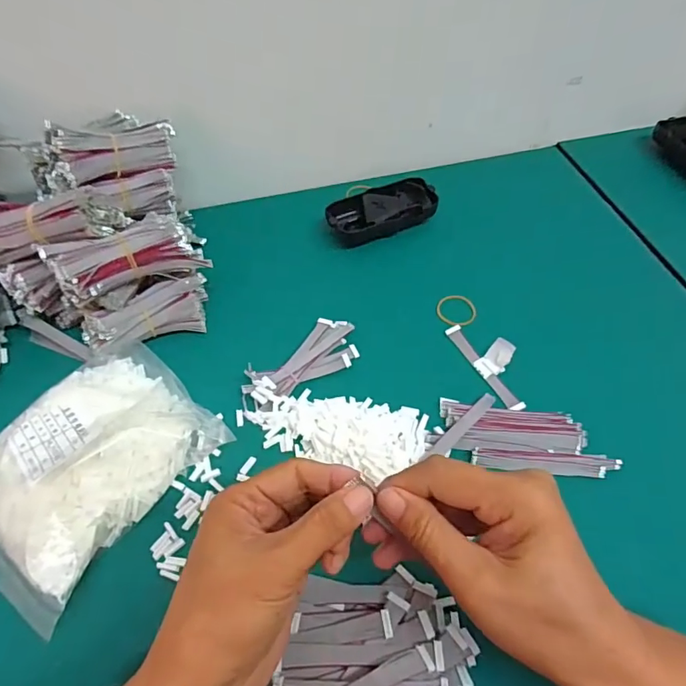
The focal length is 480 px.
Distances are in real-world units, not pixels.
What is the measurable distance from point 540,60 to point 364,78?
0.653 feet

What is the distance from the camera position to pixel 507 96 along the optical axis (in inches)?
21.40

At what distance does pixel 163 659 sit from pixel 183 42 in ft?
1.539

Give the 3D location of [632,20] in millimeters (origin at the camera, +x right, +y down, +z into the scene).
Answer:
(303, -337, 505)

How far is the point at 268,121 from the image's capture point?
493 millimetres

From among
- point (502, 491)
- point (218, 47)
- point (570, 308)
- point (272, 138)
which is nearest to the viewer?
point (502, 491)

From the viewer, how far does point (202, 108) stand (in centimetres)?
46.3

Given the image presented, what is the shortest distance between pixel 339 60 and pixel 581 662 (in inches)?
20.28

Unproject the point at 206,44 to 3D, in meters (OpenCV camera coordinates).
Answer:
(-0.125, -0.274, 0.443)

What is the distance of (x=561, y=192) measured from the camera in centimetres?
56.7

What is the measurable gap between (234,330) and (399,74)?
31.2cm

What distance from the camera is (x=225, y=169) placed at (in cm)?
49.3

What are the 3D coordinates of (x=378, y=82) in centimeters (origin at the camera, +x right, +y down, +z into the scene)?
(3.7, -26.9, 49.8)

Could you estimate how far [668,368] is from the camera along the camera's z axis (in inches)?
17.87

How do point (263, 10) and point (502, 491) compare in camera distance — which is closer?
point (502, 491)

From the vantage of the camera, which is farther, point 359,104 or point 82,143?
point 359,104

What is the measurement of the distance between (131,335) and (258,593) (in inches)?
10.31

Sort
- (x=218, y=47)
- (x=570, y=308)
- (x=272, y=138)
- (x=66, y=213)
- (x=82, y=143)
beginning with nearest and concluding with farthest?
(x=66, y=213), (x=82, y=143), (x=218, y=47), (x=272, y=138), (x=570, y=308)

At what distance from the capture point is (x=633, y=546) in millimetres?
478

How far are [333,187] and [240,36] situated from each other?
165mm

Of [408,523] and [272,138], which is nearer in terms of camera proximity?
[408,523]

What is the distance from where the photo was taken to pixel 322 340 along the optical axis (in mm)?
405

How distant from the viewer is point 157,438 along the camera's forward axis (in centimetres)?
34.3
